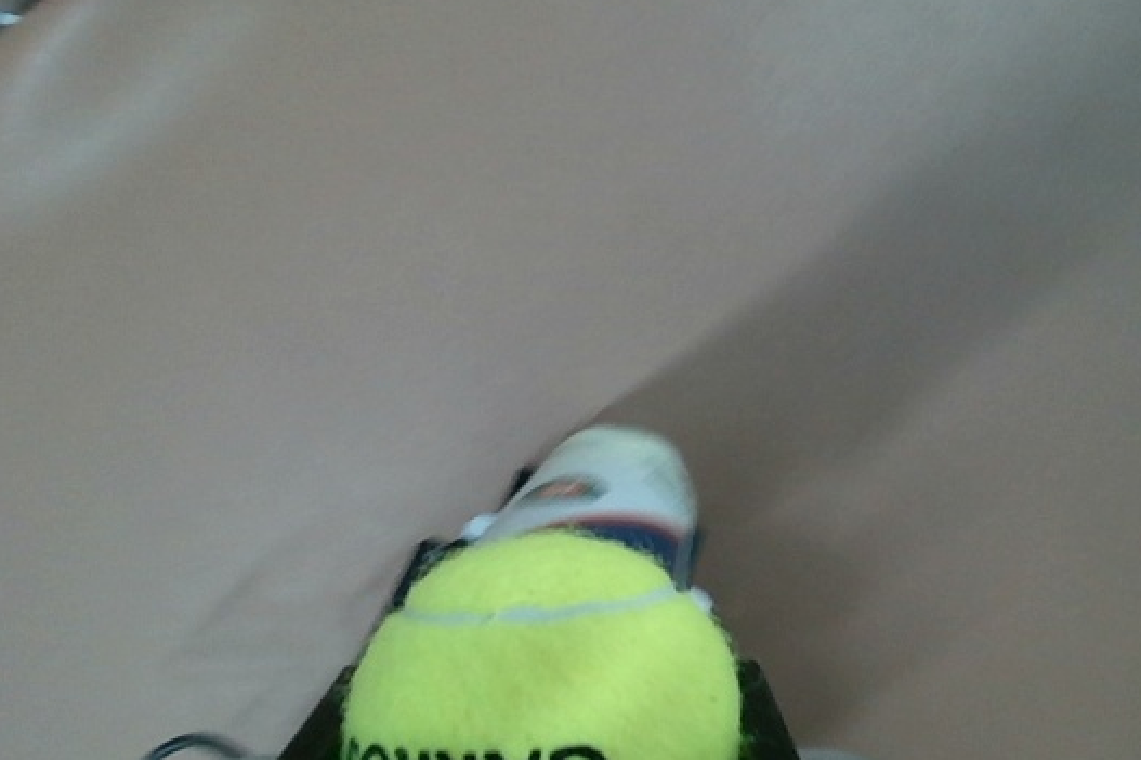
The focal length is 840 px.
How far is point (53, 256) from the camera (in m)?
0.41
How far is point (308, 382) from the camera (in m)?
0.40
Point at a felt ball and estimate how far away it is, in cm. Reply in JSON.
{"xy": [542, 724], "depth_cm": 11.8}
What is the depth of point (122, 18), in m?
0.38
